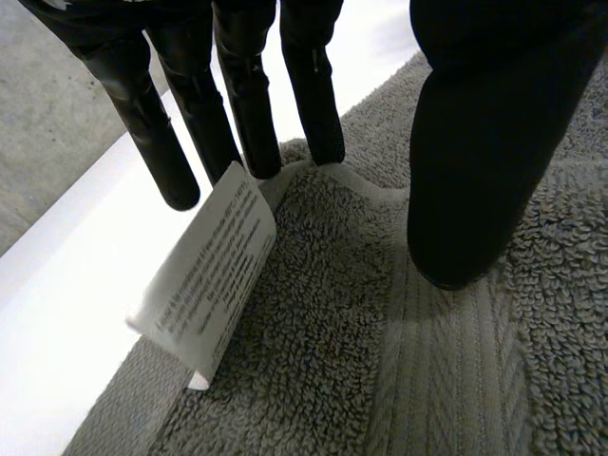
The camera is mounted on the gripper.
farther from viewpoint pixel [30, 136] vs pixel [42, 251]: pixel [30, 136]
pixel [20, 77] depth from viewpoint (cm): 47.5
distance between pixel [30, 136] and pixel [23, 72] (cm): 8.1
distance camera to pixel [73, 199] (cm): 46.2
depth to pixel [23, 72] (cm): 47.8
camera range to pixel [21, 167] (cm): 47.7
